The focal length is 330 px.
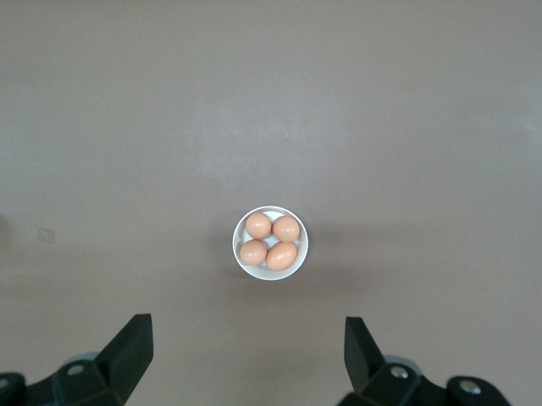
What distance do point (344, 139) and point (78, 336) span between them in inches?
22.76

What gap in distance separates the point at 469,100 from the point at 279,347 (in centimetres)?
53.0

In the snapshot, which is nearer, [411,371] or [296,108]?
[411,371]

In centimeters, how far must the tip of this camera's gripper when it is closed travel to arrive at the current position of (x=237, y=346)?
45.6

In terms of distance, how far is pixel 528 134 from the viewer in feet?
1.77

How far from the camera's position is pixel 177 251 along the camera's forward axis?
564mm

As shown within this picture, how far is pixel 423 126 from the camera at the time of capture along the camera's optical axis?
0.54 metres

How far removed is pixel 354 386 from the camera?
12.8cm

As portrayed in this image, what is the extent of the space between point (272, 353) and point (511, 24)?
2.235 feet

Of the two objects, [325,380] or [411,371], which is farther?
[325,380]

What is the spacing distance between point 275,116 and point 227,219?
0.19 m

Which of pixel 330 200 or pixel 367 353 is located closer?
pixel 367 353

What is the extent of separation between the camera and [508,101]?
53.7 centimetres

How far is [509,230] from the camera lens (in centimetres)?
55.3

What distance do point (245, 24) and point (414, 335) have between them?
602 mm

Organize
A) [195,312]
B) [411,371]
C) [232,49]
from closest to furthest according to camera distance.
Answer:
1. [411,371]
2. [232,49]
3. [195,312]

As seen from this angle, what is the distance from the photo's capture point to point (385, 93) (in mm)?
539

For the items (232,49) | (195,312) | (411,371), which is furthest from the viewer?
(195,312)

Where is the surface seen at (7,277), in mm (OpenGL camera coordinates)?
(-467, -129, -570)

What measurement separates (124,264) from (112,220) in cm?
7.9

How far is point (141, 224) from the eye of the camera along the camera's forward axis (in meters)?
0.56

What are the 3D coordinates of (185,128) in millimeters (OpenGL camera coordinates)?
(-146, 128, -547)

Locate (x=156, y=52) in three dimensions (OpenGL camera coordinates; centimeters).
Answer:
(-19.3, 25.1, -53.8)

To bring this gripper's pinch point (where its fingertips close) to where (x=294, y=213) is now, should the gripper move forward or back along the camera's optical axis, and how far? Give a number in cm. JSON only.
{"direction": "forward", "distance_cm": 39.2}

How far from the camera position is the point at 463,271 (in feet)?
1.83

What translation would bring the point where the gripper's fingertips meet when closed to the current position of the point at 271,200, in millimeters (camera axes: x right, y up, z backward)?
(8, 66, -391)

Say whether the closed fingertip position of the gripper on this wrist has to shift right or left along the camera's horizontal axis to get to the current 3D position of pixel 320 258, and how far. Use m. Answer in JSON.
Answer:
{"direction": "right", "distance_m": 0.092}
